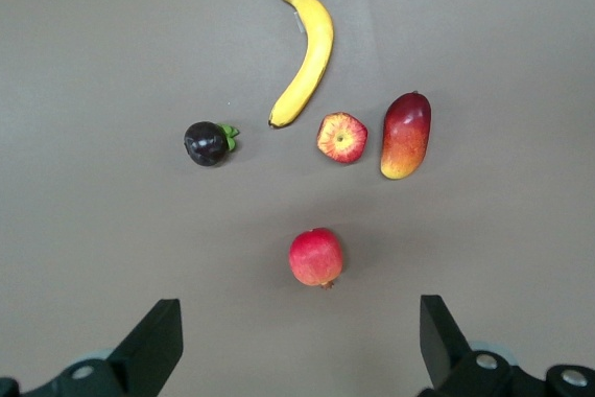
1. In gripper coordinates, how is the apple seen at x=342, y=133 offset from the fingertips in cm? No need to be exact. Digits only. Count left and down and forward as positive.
-3, -6, +38
